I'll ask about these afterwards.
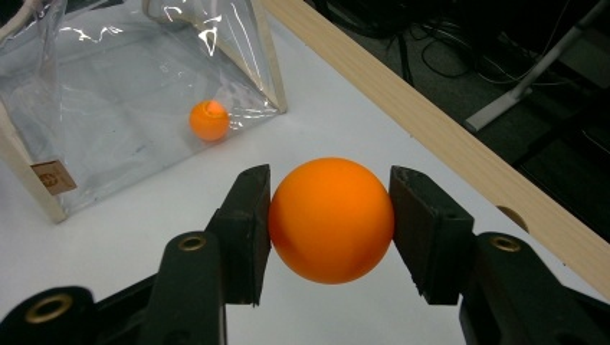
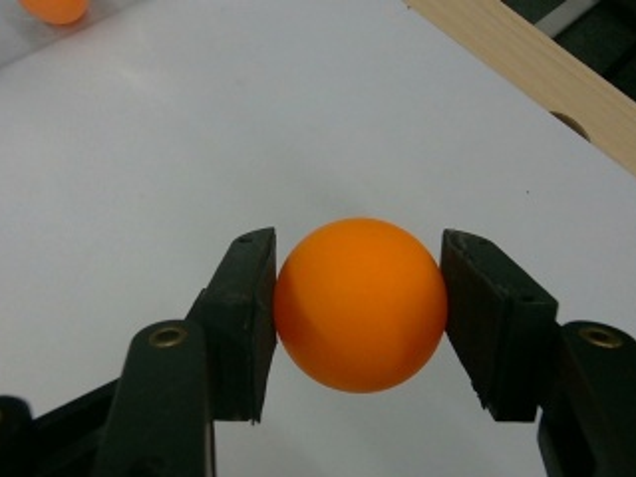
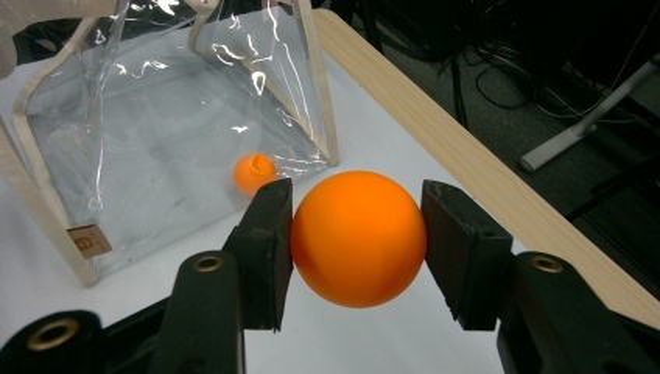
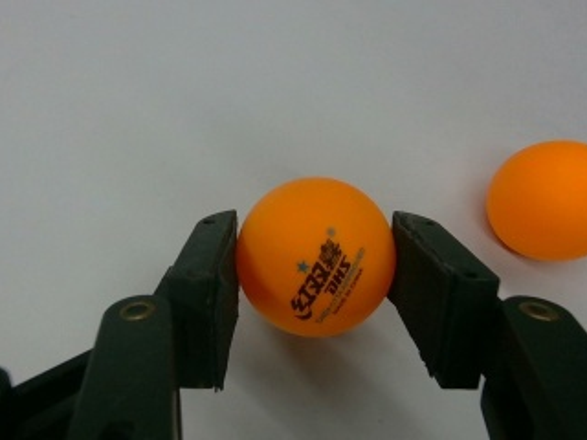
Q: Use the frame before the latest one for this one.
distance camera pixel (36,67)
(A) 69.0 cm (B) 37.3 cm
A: (B)
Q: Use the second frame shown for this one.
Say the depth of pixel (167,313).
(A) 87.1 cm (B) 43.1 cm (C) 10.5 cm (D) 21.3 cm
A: (D)
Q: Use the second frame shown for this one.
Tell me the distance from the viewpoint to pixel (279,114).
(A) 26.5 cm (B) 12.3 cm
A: (A)
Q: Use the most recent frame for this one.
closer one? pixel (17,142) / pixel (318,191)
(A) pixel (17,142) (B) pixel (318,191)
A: (B)
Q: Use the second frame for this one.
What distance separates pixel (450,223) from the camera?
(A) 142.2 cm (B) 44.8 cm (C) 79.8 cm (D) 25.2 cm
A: (D)
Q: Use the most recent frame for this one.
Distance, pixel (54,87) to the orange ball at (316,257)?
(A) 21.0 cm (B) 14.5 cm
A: (B)
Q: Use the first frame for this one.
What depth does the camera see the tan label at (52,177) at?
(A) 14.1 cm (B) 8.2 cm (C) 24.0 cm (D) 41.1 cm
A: (C)
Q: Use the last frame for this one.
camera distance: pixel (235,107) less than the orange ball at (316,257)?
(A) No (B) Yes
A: (A)
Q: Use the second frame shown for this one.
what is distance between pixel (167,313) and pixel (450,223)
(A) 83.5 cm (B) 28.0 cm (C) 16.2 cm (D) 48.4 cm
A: (C)
